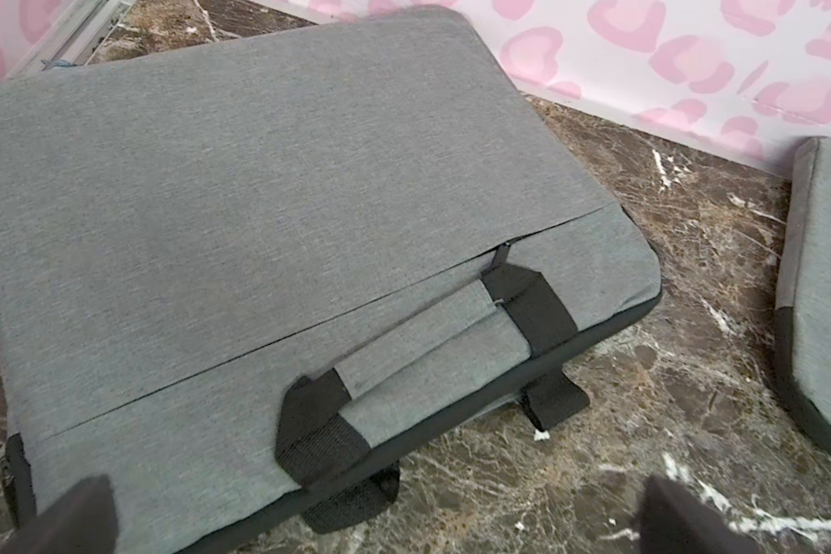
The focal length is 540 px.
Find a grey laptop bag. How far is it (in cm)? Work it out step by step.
Position in the image: (303, 250)
Opposite edges: (278, 33), (358, 520)
Apparent size = sqrt((358 - 278)**2 + (520 - 33)**2) = 494 px
Actual size ~ 31.2 cm
Distance = focal length * actual size / apparent size = 540 * 31.2 / 494 = 34.1 cm
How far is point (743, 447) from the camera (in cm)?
35.4
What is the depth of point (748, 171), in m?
0.512
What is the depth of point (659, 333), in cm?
39.0
